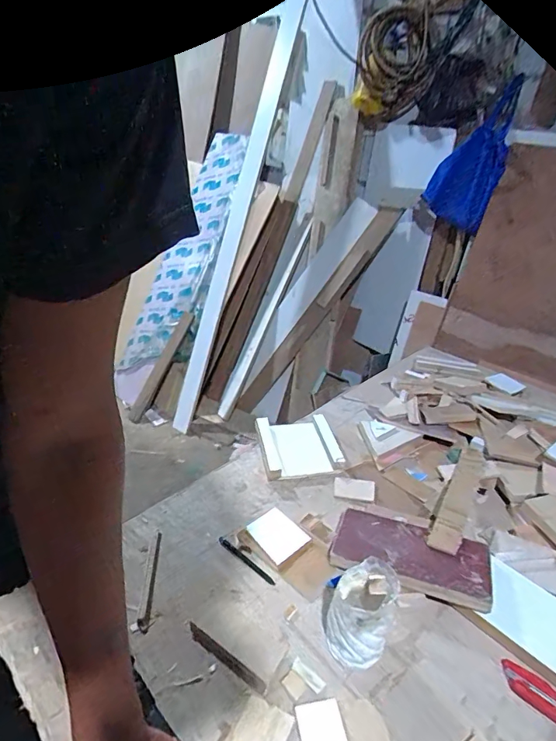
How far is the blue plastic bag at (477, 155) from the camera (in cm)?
136.3
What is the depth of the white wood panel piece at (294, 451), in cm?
77.0
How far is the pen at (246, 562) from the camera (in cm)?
57.8
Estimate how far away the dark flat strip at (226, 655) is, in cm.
47.0
